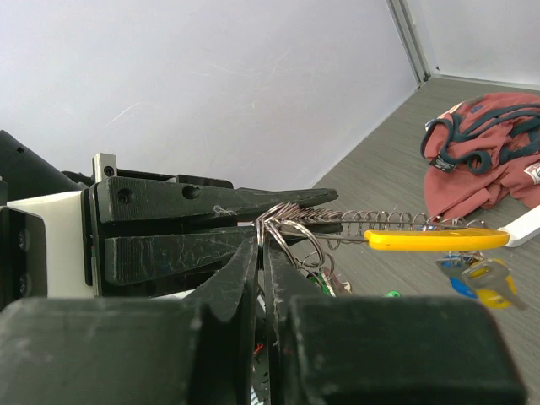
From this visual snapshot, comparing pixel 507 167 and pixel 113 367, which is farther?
pixel 507 167

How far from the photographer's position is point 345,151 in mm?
937

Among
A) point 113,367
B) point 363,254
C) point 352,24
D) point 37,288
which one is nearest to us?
point 113,367

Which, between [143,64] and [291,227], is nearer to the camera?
[291,227]

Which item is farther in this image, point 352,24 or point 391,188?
point 352,24

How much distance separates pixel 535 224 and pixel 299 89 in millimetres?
558

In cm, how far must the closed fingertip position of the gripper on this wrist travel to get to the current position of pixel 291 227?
2.9

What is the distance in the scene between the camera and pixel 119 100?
0.687m

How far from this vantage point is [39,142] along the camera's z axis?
0.668 m

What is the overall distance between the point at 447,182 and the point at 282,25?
48.9 centimetres

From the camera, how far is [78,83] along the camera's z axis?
0.649m

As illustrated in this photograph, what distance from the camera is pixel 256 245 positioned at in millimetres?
139

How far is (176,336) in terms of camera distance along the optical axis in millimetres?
37

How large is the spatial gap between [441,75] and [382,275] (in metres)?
0.602

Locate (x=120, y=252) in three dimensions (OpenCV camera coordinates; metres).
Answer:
(-0.067, 0.022, 0.153)

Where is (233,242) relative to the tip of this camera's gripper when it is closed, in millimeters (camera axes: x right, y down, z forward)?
(-15, 1, 26)

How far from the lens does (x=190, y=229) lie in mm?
179

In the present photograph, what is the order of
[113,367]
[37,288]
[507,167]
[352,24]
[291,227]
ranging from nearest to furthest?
[113,367] < [37,288] < [291,227] < [507,167] < [352,24]

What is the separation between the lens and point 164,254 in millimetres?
163

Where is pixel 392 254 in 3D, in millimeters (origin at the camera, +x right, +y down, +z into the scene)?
(240, 91, 623)

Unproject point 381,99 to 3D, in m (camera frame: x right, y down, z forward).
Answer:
(0.324, -0.298, 0.919)

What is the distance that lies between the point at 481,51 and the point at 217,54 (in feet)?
1.931

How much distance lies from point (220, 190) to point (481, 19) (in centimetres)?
78.1

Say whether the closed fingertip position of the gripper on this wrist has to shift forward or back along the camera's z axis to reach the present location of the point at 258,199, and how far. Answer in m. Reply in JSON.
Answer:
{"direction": "forward", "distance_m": 0.031}

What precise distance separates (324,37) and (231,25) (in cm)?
22.9

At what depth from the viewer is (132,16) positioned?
24.94 inches

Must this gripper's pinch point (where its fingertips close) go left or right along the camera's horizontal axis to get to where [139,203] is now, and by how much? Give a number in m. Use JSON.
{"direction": "left", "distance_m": 0.059}
